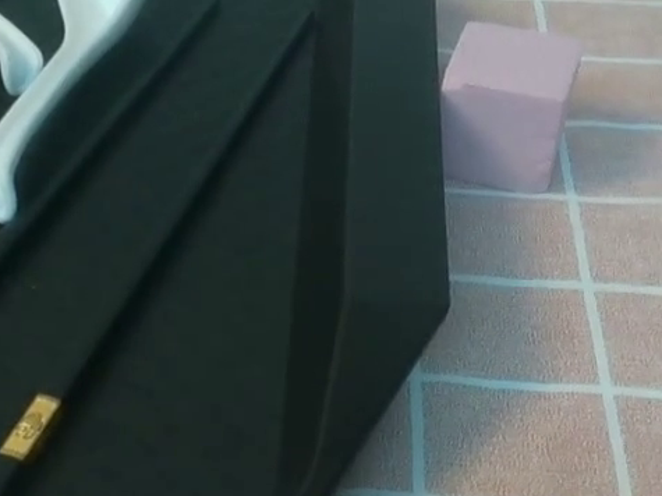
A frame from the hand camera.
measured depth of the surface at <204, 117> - 41.0 cm.
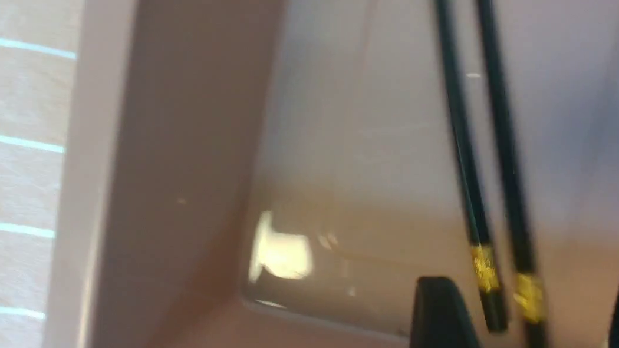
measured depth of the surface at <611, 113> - 22.0 cm.
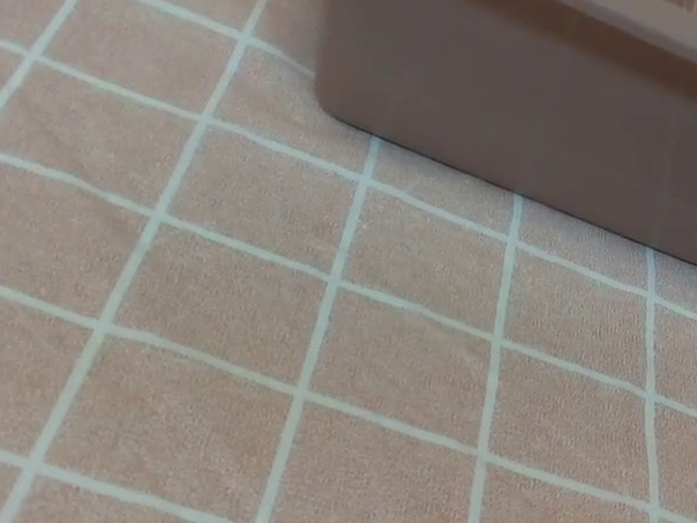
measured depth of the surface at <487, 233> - 30.5 cm.
